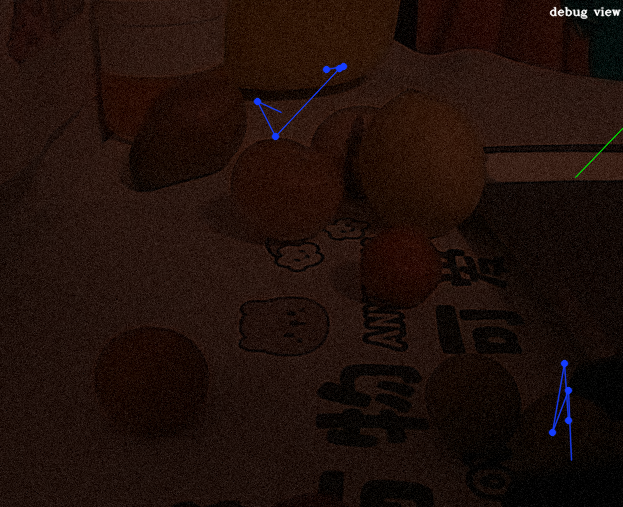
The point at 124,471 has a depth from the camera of 186 millimeters.
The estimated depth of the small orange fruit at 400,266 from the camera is 257 millimeters.
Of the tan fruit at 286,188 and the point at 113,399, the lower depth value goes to the point at 113,399.
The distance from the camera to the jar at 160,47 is 401 millimeters.
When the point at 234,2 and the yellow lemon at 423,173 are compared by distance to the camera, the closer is the yellow lemon at 423,173.
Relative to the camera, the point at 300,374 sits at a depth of 229 millimeters.
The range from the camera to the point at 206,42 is 417 millimeters.
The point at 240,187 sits 300 millimeters from the camera.
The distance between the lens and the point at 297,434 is 202 millimeters.
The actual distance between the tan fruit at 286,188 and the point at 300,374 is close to 94 millimeters.
